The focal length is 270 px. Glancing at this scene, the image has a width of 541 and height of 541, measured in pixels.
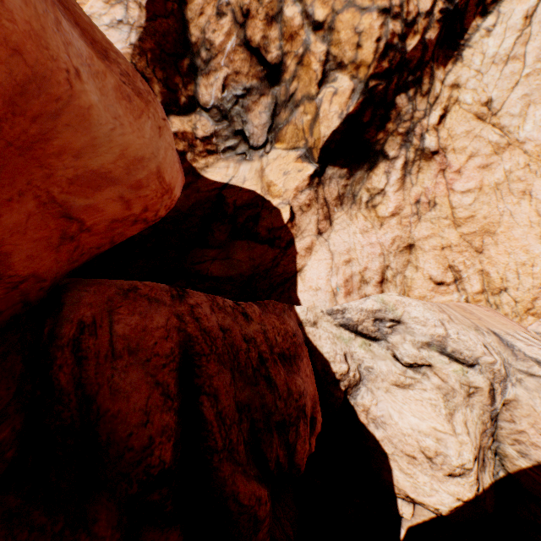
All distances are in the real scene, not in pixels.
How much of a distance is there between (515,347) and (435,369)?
9.06 ft

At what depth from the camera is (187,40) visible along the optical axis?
13.2 metres

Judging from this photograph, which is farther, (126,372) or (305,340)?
(305,340)

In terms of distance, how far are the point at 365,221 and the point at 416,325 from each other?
5.77 m

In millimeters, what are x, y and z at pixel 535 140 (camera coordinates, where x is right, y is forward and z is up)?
(12170, 12422, 5959)

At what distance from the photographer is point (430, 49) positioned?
1124cm

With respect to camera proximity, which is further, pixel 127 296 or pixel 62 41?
pixel 127 296

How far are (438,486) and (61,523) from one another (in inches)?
371

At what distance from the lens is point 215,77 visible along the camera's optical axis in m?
13.7

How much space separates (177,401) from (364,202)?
1215 cm

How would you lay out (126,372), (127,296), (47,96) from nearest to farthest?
1. (47,96)
2. (126,372)
3. (127,296)

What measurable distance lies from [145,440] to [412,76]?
15099 mm

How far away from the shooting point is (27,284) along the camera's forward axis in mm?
4793

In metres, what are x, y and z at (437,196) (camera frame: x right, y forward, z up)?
(7.75, 12.55, 3.43)

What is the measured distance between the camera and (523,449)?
27.0 feet

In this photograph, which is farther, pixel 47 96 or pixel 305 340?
pixel 305 340

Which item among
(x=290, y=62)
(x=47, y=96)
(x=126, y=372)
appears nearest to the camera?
(x=47, y=96)

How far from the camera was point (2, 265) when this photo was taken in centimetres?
395

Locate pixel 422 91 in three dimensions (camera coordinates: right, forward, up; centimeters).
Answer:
(653, 1163, 769)

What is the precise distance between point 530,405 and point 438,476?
3447 mm

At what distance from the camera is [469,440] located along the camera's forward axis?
7801 mm

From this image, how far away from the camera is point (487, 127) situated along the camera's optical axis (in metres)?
12.4

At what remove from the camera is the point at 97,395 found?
4.38 meters
